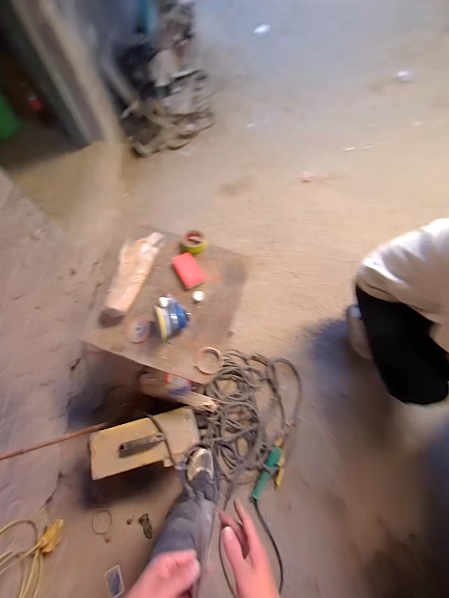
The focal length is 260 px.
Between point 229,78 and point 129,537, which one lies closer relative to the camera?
point 129,537

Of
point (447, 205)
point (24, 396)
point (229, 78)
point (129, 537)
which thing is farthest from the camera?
point (229, 78)

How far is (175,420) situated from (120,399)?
1.220ft

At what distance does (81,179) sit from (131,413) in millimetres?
1464

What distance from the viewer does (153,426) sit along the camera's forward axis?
38.91 inches

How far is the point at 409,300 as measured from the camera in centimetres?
90.2

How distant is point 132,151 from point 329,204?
1.468 meters

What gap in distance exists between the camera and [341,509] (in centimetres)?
105.2

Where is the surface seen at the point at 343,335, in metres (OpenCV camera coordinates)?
(0.626, 0.195, 1.353)

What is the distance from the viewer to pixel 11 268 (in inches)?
35.05

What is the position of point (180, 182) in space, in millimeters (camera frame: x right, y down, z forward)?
(-287, -767, 1687)

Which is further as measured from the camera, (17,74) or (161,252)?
(17,74)

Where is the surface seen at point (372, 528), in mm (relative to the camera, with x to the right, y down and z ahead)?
(604, 936, 1042)

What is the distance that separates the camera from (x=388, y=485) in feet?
3.556

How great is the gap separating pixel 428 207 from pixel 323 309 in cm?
105.9

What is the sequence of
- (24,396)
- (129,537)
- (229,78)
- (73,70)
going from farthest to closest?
(229,78), (73,70), (129,537), (24,396)

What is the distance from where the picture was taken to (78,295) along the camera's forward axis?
1.279 m

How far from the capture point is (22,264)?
3.077 feet

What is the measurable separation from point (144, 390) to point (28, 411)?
43.2 cm

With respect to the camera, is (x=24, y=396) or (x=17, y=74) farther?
(x=17, y=74)

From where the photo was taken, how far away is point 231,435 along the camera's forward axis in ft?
3.827

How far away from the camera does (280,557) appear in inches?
40.14

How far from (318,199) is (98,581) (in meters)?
2.218
